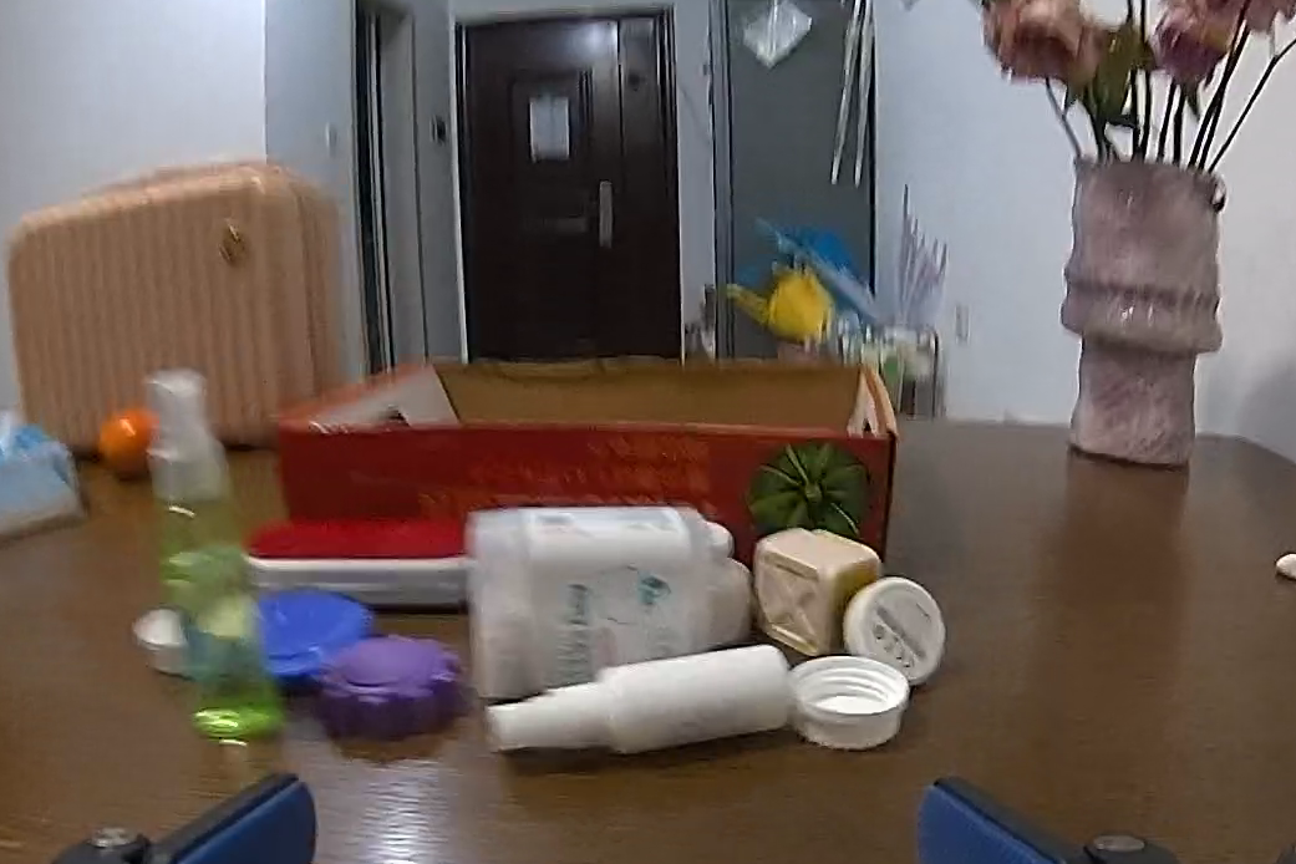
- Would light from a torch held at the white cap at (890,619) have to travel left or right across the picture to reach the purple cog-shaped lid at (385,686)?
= left
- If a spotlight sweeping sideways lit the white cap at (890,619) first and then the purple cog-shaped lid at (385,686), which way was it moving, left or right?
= left
